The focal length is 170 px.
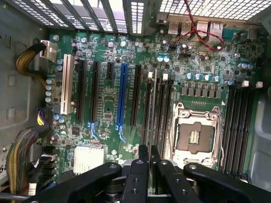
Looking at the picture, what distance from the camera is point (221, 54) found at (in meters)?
0.25

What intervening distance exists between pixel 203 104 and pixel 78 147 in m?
0.20

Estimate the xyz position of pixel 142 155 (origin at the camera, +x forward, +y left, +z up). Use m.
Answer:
(0.129, -0.006, -0.040)

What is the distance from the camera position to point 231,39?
24.6 centimetres

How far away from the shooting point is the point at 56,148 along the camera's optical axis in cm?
25.9

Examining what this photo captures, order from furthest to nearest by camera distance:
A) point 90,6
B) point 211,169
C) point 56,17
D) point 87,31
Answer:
point 87,31 > point 56,17 > point 90,6 > point 211,169

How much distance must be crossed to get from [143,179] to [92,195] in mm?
30

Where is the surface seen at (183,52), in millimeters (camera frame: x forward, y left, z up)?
(244, -71, 74)

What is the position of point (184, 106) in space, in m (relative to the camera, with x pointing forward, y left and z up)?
(0.254, -0.076, -0.005)

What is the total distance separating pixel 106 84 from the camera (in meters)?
0.25

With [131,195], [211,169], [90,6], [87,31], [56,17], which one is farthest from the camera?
[87,31]

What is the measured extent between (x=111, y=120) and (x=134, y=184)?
0.18 metres

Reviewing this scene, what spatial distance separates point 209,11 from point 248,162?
0.754 feet

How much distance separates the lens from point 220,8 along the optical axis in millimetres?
186

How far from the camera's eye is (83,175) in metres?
0.09

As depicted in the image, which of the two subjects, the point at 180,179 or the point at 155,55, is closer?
the point at 180,179

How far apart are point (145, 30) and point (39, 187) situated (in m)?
0.26

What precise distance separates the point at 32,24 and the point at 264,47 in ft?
1.09

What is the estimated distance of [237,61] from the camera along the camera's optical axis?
0.25 m

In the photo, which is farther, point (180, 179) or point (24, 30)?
point (24, 30)

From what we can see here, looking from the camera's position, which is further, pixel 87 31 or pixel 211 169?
pixel 87 31

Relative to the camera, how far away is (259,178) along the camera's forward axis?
0.24m

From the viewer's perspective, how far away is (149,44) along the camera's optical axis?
24.7 centimetres
